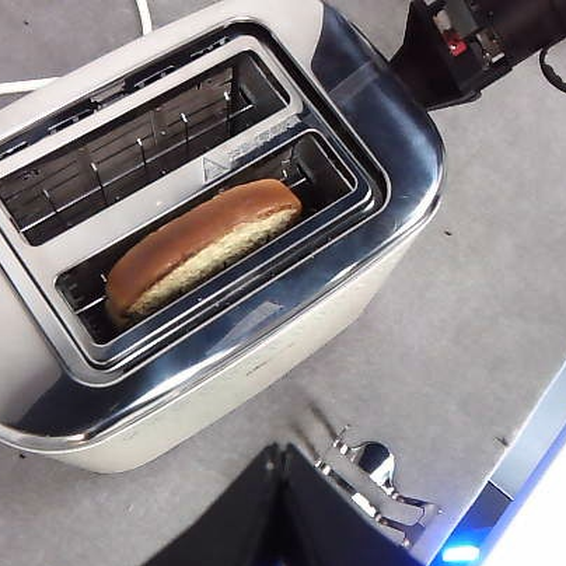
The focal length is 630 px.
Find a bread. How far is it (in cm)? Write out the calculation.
Position in the image: (227, 227)
Edge pixels: (108, 300), (287, 188)
Apparent size = sqrt((287 - 108)**2 + (300 - 188)**2) = 211 px
Real size ~ 9.2 cm
Depth = focal length * real size / apparent size = 630 * 9.2 / 211 = 27.5 cm
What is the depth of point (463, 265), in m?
0.49
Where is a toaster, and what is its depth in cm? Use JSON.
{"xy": [6, 227], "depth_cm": 27.3}
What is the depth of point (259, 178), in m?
0.31
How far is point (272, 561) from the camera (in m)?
0.11
